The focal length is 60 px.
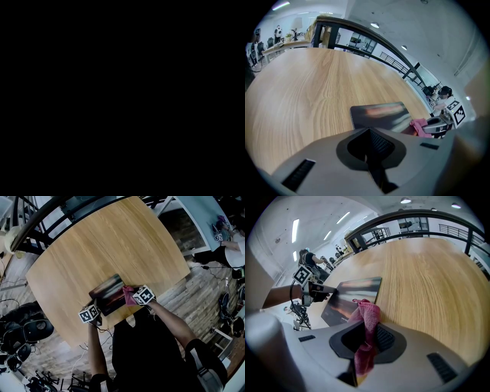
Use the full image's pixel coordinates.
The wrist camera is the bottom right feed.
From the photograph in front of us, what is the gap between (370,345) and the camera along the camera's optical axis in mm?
83

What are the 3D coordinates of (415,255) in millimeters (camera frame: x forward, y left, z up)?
(175, -192, 148)

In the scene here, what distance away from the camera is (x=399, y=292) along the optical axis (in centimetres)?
12.9

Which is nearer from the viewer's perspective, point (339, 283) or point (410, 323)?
point (410, 323)

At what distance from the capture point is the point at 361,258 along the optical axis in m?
0.410

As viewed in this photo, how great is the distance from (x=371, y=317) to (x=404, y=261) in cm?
22.6

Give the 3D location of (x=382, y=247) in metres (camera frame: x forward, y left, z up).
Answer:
(0.379, -0.104, 0.348)

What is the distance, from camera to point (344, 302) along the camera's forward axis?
196 millimetres

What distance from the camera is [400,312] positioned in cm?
10.2

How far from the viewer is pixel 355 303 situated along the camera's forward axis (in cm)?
16.9

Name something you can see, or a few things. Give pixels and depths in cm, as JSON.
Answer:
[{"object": "pink cloth", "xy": [366, 313], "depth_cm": 9.9}]

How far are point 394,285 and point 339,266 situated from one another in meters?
0.668

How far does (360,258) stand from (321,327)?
0.503 meters

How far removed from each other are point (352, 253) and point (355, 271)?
1047 millimetres

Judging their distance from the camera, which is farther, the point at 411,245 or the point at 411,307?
the point at 411,245

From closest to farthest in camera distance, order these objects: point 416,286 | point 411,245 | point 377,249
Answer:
point 416,286 → point 411,245 → point 377,249

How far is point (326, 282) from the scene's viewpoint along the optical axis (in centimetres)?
48.5

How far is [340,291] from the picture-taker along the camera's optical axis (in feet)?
0.838
